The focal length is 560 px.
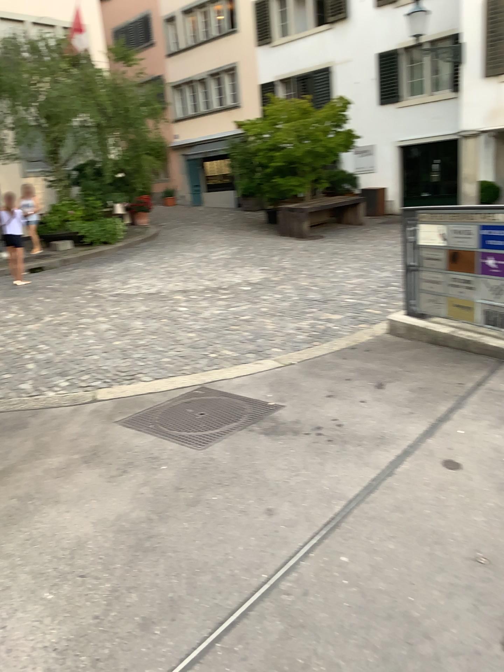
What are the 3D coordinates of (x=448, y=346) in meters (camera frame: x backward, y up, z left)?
(-4.73, -0.11, -1.66)

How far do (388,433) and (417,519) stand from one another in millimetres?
883

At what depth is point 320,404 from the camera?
378 centimetres

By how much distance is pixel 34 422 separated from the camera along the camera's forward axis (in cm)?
383

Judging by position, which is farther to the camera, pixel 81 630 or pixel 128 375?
pixel 128 375

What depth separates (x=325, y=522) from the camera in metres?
2.39

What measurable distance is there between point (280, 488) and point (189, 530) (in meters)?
0.51

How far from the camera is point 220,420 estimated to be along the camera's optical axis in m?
3.67

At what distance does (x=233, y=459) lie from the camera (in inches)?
121

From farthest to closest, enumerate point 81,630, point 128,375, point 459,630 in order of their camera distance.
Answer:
point 128,375, point 81,630, point 459,630

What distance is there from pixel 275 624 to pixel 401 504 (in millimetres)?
877

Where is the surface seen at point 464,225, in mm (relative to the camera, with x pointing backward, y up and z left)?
(-4480, 868, -1697)

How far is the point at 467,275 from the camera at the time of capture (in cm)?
449

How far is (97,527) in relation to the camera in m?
2.49

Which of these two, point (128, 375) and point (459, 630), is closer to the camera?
point (459, 630)

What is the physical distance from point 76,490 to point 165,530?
2.18ft

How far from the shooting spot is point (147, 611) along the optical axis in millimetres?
1953

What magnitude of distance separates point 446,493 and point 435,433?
0.65 m

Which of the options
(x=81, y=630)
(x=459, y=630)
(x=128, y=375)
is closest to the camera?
(x=459, y=630)

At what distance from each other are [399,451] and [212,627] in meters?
1.47

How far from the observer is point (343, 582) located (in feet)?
6.63

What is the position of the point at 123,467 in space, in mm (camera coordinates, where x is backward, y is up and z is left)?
(-3061, -730, 710)
